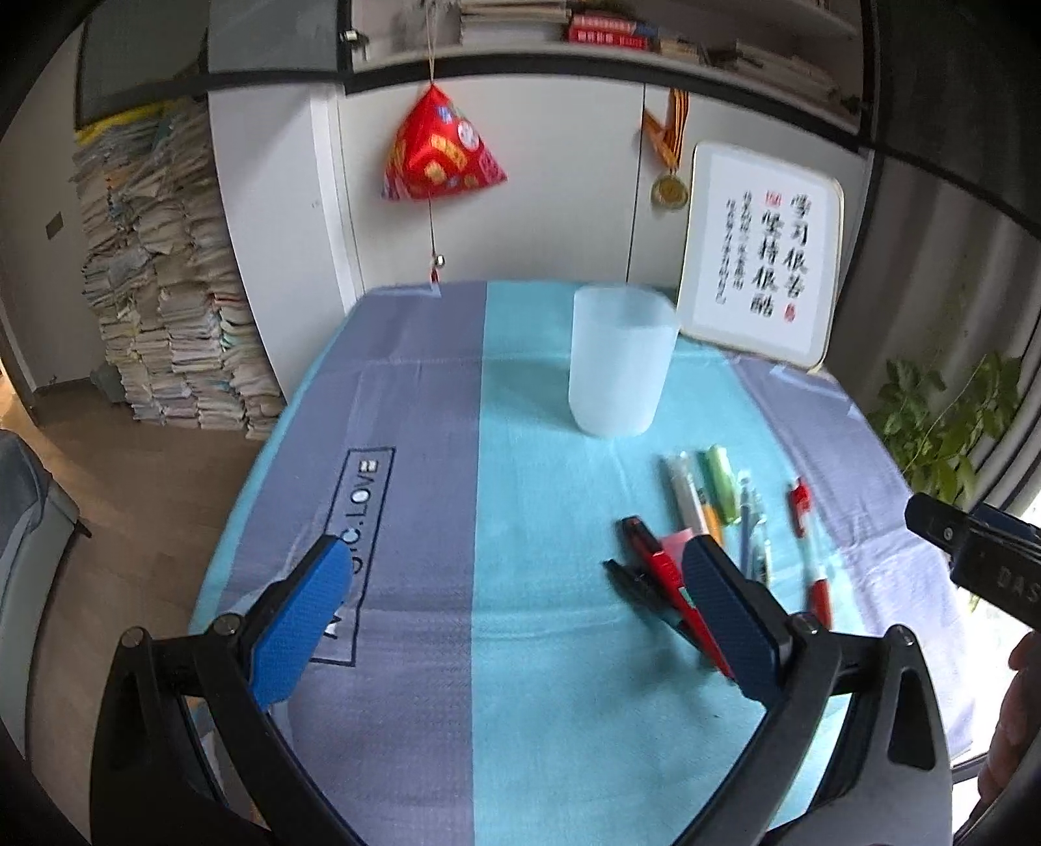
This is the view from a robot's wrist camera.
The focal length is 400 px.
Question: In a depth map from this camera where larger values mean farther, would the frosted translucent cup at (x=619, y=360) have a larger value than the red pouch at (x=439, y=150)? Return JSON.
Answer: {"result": "no"}

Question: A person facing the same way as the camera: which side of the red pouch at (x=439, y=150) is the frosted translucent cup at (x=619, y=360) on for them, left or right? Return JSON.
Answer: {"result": "right"}

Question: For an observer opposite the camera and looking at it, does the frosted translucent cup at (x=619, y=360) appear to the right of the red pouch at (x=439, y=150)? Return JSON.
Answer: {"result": "no"}

